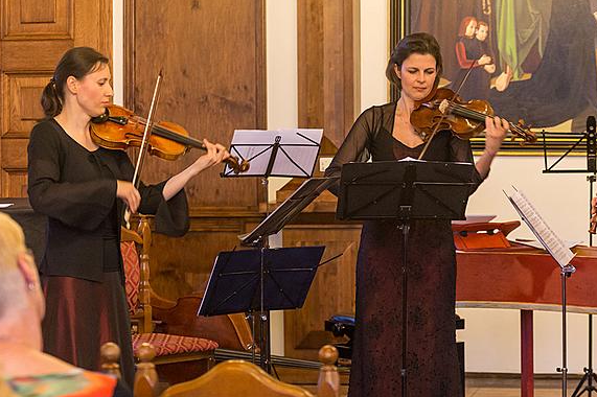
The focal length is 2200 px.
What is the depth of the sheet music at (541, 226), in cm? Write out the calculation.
Endpoints: (505, 189), (574, 268)
True size ≈ 36.3 cm
Apparent size = √((574 − 505)² + (268 − 189)²) = 105 px
Depth = focal length × true size / apparent size = 2200 × 36.3 / 105 = 760.6 cm
